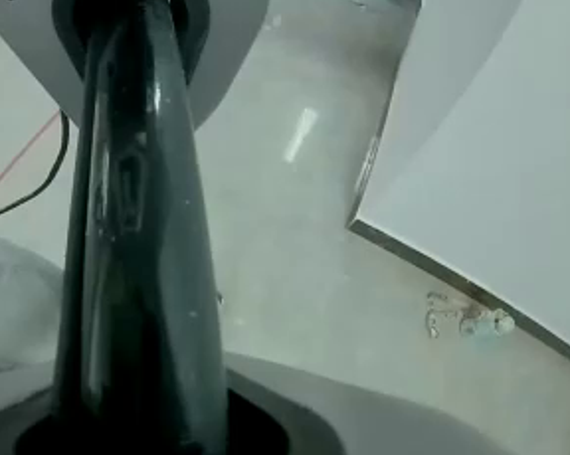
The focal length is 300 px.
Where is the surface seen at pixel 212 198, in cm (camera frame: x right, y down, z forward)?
(-27.1, -11.0, 113.6)

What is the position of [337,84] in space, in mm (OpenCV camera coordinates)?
(297, -705, 1493)

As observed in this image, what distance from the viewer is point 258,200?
46.08 inches

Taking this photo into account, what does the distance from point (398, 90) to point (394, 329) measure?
97.8cm

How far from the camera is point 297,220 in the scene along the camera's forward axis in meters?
1.171

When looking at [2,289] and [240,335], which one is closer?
[2,289]

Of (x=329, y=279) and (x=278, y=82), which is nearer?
(x=329, y=279)

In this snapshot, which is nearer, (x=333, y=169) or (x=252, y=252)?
(x=252, y=252)

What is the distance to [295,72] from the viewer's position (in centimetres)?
148.0

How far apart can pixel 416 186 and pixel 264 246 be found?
530 millimetres

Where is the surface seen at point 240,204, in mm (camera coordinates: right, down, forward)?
(-165, -86, 1150)

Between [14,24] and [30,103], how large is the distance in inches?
67.69

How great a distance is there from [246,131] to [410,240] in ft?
2.540

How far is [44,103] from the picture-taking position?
1.135 metres

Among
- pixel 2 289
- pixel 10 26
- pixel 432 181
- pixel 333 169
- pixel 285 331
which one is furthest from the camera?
pixel 333 169

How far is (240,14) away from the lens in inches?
3.80

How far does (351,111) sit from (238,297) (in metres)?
0.999

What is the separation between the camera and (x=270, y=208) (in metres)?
1.167

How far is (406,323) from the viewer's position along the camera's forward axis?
1.106 m

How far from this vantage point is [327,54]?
1.576 m

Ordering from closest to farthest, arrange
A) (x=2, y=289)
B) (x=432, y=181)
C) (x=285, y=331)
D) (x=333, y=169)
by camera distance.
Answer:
1. (x=2, y=289)
2. (x=432, y=181)
3. (x=285, y=331)
4. (x=333, y=169)

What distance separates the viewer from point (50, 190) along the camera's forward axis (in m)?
0.983

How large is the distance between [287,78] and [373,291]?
1054 mm
